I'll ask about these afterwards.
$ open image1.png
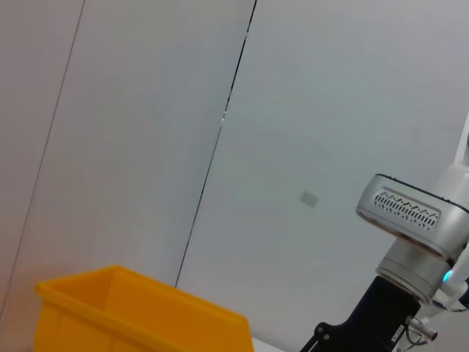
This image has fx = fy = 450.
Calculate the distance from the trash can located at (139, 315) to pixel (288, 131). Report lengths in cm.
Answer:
~42.5 cm
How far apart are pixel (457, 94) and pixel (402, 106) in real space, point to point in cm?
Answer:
~8.5 cm
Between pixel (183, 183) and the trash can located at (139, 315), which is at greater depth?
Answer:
pixel (183, 183)
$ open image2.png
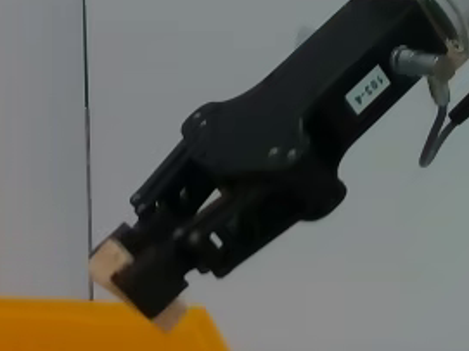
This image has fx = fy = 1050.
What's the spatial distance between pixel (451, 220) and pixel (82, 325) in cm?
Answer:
~34.0 cm
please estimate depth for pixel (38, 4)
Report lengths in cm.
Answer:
~82.1 cm
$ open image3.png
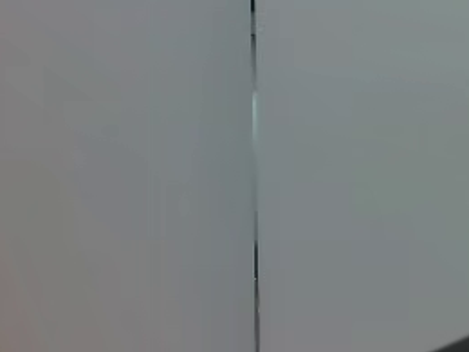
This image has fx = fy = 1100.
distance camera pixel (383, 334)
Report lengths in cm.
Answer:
~85.6 cm
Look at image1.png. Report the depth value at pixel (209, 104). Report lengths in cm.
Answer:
~78.8 cm
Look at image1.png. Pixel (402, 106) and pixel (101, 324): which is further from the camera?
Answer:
pixel (402, 106)
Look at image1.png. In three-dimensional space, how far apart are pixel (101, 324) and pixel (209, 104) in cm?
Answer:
~46.4 cm
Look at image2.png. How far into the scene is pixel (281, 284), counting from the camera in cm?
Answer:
~85.3 cm
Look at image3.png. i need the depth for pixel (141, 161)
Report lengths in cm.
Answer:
~76.4 cm
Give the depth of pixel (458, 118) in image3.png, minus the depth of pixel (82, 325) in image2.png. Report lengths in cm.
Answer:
26.1 cm
